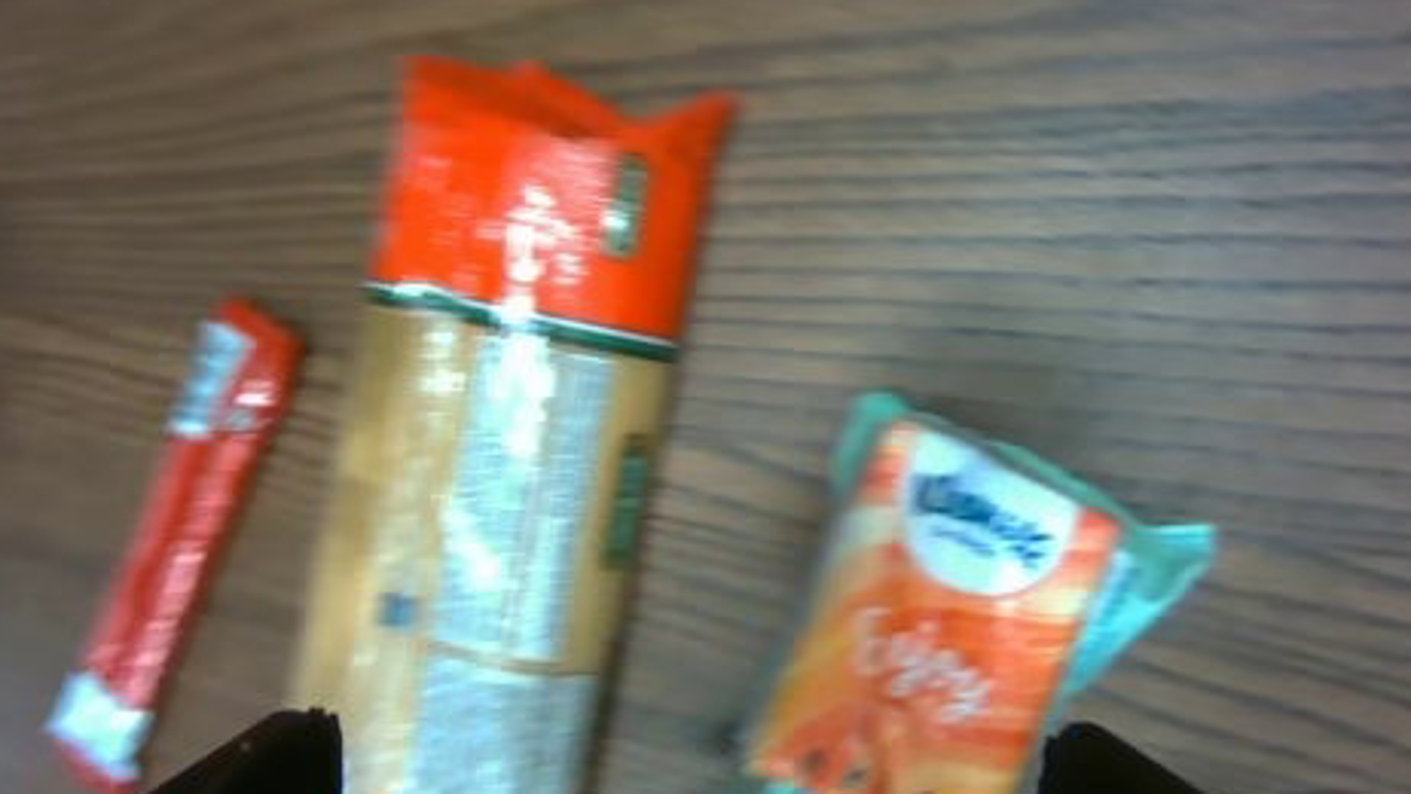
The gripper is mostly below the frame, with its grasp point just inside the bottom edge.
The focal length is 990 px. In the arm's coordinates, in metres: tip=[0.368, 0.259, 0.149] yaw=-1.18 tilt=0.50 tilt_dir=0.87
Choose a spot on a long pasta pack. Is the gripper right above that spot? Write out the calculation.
Long pasta pack: at (551, 190)
Spot straight below the gripper: (816, 594)
Offset right in the picture ≈ -0.065 m
Offset up in the picture ≈ 0.086 m
Picture right, in the arm's axes = (cos(yaw), sin(yaw)) = (cos(-1.18), sin(-1.18)) = (0.381, -0.925)
Picture up, in the arm's axes = (-sin(yaw), cos(yaw)) = (0.925, 0.381)
Move = offset right × picture right + offset up × picture up = -0.065 × (0.381, -0.925) + 0.086 × (0.925, 0.381) = (0.055, 0.093) m
Target = tip + move = (0.368, 0.259) + (0.055, 0.093) = (0.423, 0.352) m
Length of the move = √(0.055² + 0.093²) = 0.108 m
Lined up (within 0.02 m)? 0.108 ≥ 0.02, so no
